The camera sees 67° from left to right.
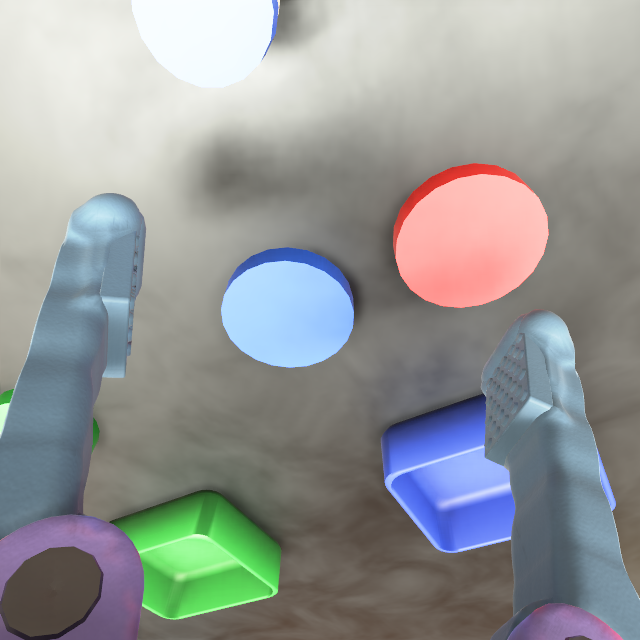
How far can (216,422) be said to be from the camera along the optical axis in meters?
0.241

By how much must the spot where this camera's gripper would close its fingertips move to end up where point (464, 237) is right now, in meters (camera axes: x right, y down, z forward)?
(0.047, -0.022, 0.030)

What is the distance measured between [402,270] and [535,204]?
4.8 centimetres

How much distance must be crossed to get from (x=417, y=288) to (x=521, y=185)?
0.049 metres

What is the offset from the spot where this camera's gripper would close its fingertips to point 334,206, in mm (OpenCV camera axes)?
(2, -34, 34)

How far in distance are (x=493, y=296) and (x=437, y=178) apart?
0.165ft

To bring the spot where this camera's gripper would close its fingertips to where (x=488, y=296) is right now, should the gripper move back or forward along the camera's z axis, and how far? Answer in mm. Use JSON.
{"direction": "forward", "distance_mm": 44}

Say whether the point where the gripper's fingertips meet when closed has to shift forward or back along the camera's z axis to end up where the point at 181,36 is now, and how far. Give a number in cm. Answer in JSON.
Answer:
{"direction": "back", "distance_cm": 3.5}

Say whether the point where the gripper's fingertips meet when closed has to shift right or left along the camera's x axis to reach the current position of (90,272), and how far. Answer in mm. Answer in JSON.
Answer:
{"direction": "left", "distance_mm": 49}

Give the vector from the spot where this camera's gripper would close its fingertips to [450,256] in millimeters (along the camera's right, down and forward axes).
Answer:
(44, -16, 34)

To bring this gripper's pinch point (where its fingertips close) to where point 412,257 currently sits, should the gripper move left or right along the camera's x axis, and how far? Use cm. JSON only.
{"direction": "right", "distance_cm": 3.0}

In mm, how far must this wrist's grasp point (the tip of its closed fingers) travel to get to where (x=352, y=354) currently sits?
80

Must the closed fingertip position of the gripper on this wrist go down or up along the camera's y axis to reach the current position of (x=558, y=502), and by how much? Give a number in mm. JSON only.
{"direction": "down", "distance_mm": 39}

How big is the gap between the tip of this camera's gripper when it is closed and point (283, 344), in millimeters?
65

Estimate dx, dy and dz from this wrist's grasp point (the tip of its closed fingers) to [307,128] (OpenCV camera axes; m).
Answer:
(-0.007, -0.055, 0.019)

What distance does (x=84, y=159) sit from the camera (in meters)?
0.162

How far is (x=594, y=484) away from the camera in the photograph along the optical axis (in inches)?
3.58

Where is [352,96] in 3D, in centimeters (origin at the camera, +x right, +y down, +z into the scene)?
(1.0, -6.9, 14.8)

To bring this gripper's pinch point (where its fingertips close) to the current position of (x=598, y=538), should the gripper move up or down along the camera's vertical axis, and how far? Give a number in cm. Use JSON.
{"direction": "down", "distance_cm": 4.3}

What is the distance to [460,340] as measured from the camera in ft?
0.675
